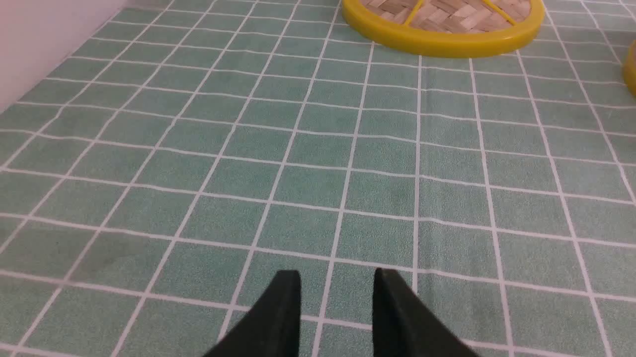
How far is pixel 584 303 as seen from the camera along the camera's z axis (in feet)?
0.844

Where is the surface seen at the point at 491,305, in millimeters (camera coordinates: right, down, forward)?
(97, 69, 255)

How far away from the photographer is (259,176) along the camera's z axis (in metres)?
0.329

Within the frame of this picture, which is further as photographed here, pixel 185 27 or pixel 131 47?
pixel 185 27

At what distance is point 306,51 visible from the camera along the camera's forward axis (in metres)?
0.466

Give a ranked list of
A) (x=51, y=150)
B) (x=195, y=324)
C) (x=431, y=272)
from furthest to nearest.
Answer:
(x=51, y=150) → (x=431, y=272) → (x=195, y=324)

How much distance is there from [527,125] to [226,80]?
271 millimetres

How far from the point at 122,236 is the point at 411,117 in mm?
243

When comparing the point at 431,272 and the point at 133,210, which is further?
the point at 133,210

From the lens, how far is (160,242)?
28.4cm

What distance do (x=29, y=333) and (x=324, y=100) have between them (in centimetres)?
27.5

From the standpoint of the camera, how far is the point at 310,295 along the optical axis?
258 mm

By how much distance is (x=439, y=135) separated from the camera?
368 millimetres

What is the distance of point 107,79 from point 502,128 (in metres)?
0.358

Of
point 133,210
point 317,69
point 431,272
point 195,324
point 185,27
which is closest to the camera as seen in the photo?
point 195,324

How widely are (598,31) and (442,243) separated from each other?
1.260ft

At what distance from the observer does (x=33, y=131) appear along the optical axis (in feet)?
1.195

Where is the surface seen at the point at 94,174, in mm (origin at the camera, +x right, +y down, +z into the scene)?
(-165, -7, 328)

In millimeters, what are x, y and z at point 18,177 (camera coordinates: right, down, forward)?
(-218, -5, 324)

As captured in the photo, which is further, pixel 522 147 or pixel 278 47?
pixel 278 47

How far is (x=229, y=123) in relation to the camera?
0.375 meters

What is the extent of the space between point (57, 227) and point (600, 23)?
58.5cm

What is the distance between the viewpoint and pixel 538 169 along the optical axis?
1.110 feet
